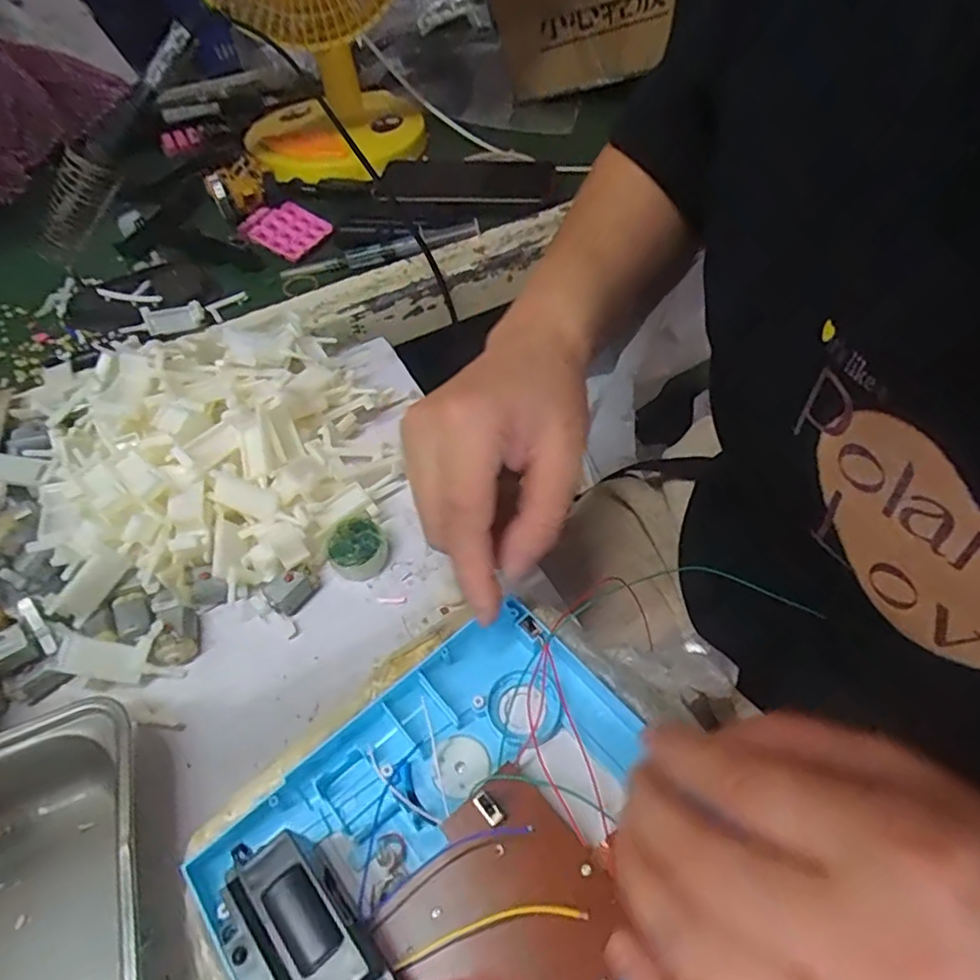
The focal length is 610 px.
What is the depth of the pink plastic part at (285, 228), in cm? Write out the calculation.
Opposite edges: (238, 232), (333, 226)
True span ≈ 8.6 cm
Span in pixels = √((333 − 238)² + (232 − 226)²) = 95 px
Depth = focal length × true span ÷ span in pixels = 610 × 8.6 ÷ 95 = 55.2 cm
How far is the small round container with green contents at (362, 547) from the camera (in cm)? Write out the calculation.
Opposite edges: (358, 514), (358, 581)
True span ≈ 3.8 cm
Span in pixels = 581 − 514 = 67 px
Depth = focal length × true span ÷ span in pixels = 610 × 3.8 ÷ 67 = 34.6 cm
